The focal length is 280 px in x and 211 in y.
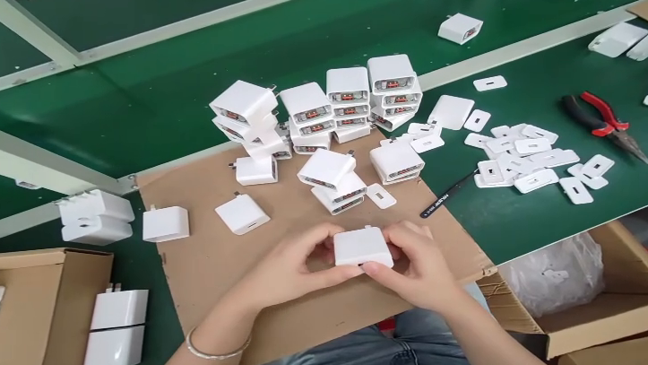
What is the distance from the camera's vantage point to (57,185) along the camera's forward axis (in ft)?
1.236

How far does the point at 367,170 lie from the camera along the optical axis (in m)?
0.405

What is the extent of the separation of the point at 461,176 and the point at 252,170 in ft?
0.951

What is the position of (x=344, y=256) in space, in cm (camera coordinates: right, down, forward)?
(1.9, 9.0, 24.8)

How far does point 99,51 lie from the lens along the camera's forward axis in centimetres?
65.9

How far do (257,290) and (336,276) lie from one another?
3.17 inches

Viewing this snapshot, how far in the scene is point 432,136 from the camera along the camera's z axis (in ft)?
1.406

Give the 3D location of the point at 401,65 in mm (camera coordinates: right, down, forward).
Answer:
(95, -185, 365)

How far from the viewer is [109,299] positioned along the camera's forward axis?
1.070 ft

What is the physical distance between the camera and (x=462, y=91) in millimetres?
472

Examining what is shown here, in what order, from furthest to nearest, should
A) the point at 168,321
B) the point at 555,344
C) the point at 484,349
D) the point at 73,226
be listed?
the point at 555,344 > the point at 73,226 > the point at 168,321 > the point at 484,349

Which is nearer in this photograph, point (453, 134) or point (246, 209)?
point (246, 209)

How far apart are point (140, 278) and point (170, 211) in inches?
4.89

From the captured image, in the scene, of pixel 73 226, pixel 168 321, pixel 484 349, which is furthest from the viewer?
pixel 73 226

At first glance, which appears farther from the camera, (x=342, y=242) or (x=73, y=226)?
(x=73, y=226)

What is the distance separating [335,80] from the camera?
1.182ft

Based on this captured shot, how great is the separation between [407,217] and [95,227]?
40.2 cm

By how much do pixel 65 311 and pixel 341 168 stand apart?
36.6 cm

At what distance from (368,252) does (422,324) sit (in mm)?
308

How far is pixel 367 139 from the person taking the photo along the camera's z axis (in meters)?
0.436

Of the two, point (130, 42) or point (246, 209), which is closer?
point (246, 209)

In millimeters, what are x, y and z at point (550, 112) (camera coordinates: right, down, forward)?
(342, -138, 432)

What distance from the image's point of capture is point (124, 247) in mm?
400
